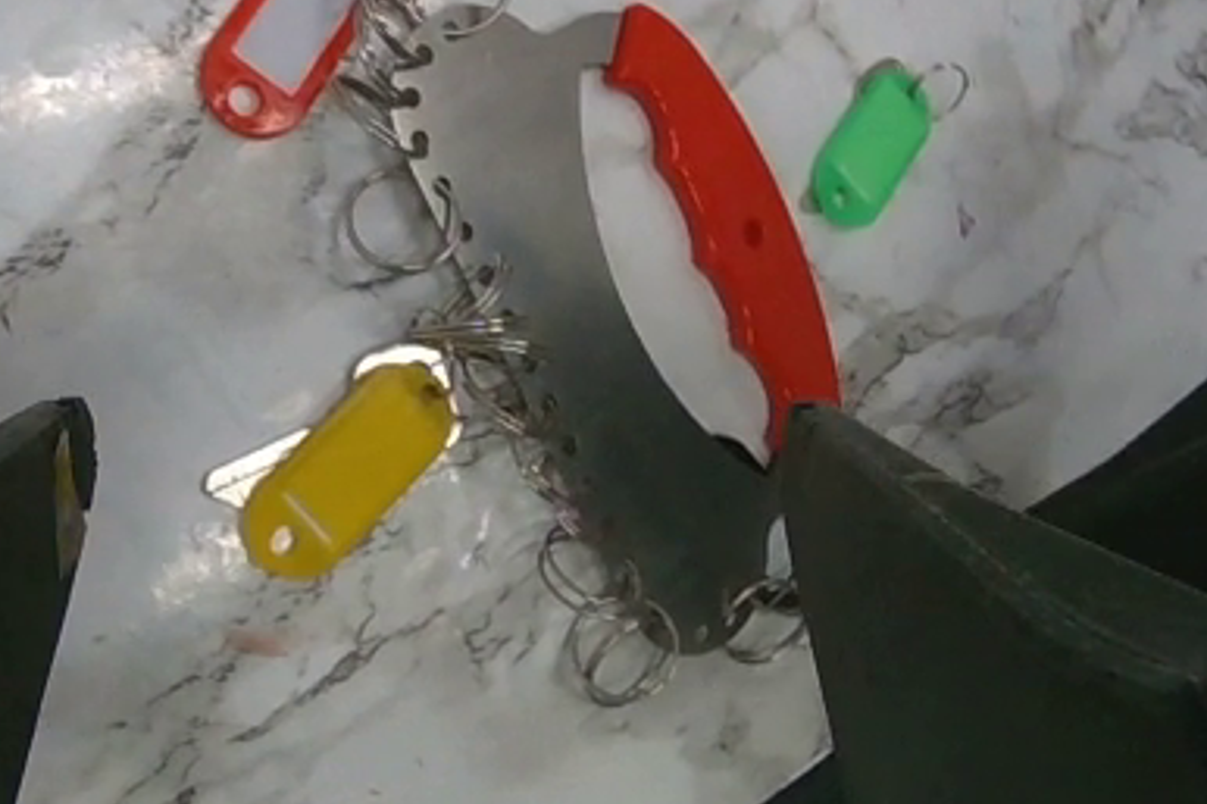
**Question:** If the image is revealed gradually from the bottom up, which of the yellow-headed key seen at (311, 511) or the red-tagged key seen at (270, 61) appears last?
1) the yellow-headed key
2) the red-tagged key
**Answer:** 2) the red-tagged key

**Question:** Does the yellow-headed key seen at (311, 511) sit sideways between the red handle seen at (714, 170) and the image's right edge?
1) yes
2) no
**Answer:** 2) no

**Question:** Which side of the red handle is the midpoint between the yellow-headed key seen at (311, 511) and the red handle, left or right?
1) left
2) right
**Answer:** 1) left

